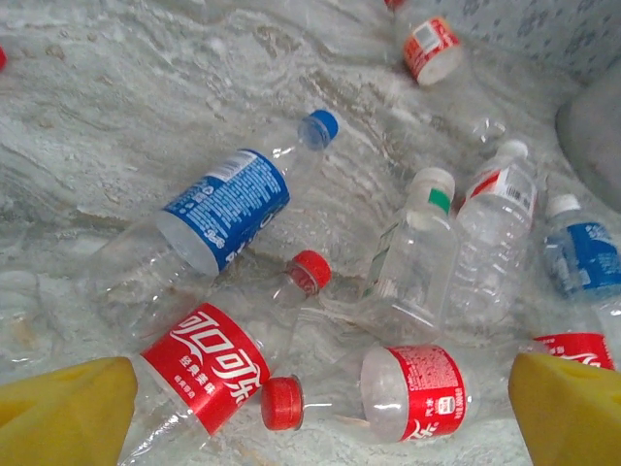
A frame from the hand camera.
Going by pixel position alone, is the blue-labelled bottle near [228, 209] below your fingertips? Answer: No.
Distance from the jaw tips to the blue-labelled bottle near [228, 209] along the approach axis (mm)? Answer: 157 millimetres more.
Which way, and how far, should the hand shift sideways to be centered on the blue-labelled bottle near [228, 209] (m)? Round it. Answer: It's 0.06 metres left.
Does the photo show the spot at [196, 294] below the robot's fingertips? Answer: No.
